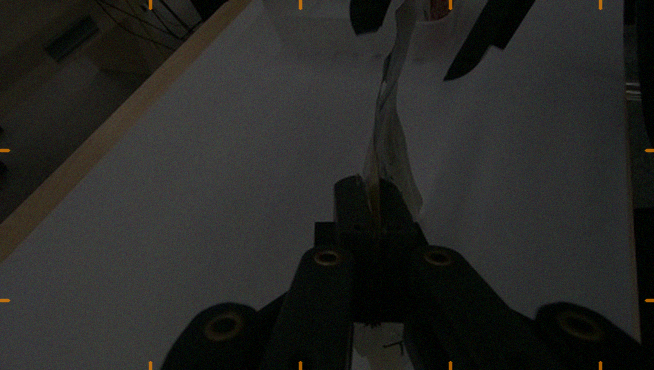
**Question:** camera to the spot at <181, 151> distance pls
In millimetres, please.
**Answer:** 366

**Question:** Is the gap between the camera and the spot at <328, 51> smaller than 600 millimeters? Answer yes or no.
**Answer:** Yes.

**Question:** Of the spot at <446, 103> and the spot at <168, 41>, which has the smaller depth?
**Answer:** spot at <446, 103>

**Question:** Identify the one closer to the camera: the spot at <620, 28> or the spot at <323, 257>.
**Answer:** spot at <323, 257>

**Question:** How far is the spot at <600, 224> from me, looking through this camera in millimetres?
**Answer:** 232

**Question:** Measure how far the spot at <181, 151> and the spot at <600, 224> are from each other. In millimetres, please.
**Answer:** 381

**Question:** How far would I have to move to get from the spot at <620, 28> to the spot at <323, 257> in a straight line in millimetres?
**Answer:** 431

